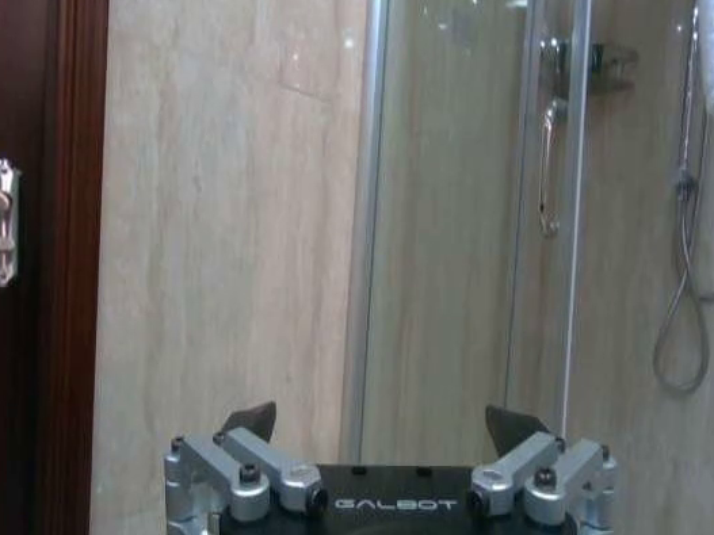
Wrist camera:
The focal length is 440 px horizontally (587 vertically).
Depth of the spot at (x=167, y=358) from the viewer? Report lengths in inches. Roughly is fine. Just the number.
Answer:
30
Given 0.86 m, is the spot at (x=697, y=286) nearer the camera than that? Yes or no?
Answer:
No
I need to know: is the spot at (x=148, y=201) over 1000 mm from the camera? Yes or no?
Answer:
No
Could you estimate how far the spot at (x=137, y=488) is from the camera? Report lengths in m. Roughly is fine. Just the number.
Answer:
0.76
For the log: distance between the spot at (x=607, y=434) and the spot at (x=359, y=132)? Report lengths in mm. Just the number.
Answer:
980
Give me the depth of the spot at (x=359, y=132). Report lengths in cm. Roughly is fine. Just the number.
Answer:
99
